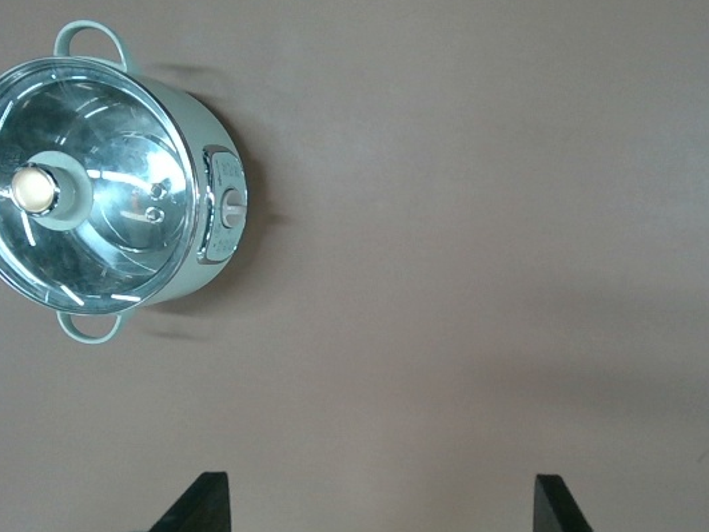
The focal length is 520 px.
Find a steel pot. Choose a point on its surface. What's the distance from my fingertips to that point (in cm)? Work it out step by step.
Where the fingertips would meet: pixel (381, 502), depth ≈ 16.4 cm
Steel pot: pixel (114, 187), depth ≈ 56.5 cm
Forward = object depth - fingertip depth = 56.5 - 16.4 = 40.1 cm
Right of the fingertips ≈ -32.0 cm
Down from the fingertips ≈ -19.3 cm
Straight-line distance = √(forward² + right² + down²) = √(40.1² + (-32.0)² + (-19.3)²) = 54.8 cm
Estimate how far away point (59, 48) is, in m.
0.485
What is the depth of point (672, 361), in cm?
61.1
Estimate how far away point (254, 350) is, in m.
0.649
